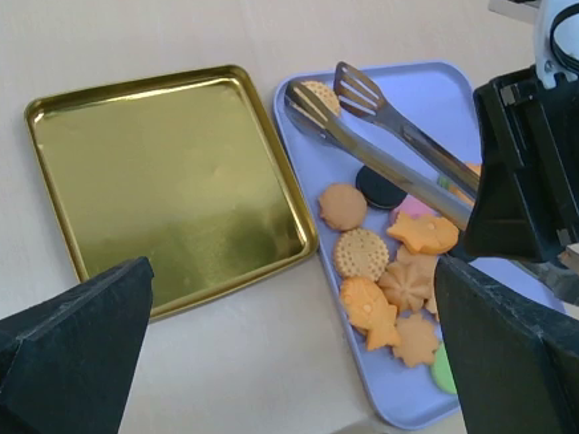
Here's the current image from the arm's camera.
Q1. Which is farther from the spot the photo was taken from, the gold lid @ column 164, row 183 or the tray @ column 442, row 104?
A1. the tray

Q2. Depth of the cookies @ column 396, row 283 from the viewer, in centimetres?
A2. 40.4 cm

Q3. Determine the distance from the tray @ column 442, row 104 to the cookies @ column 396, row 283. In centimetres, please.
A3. 20.7 cm

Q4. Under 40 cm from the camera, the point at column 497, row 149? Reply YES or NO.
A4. YES

